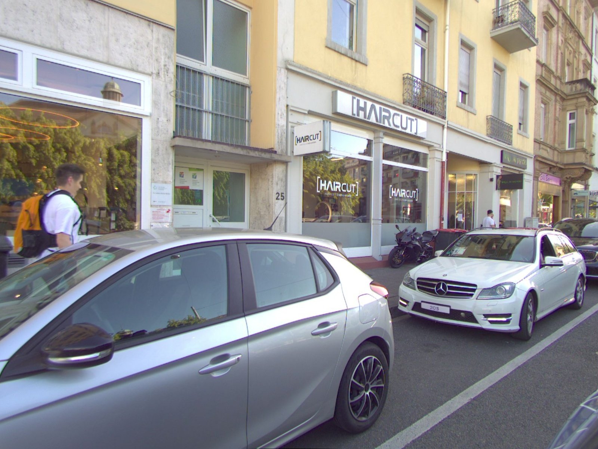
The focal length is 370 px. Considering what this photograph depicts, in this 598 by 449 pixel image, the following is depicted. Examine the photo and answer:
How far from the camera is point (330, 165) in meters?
16.2

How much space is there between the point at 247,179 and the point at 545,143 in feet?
57.6

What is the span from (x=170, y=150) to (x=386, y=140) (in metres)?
6.46

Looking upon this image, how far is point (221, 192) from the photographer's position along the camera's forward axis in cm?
938

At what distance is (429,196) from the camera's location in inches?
482

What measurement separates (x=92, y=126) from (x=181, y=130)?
3.55 metres

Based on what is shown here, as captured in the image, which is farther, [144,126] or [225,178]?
[225,178]

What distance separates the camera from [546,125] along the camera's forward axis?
1989cm

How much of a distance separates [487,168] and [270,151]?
1165cm

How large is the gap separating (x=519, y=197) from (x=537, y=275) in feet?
48.2

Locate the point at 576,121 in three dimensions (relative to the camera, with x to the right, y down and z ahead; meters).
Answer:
(16.72, -6.03, 22.59)

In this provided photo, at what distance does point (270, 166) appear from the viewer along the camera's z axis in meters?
7.77

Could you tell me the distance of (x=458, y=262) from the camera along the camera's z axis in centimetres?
563

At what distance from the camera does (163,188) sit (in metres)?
6.15

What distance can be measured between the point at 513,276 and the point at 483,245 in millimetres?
2088

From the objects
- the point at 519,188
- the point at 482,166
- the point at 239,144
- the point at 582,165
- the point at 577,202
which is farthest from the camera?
the point at 577,202

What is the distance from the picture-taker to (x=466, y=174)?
58.8 ft

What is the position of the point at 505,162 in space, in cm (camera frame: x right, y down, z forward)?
(866, -249, 1568)

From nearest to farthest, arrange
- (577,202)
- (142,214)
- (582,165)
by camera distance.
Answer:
(142,214)
(582,165)
(577,202)

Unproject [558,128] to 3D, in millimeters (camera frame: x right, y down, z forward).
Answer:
(14178, -5070, 20425)

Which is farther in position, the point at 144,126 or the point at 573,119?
the point at 573,119

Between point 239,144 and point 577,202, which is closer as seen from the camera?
point 239,144

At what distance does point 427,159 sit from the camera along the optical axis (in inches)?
483
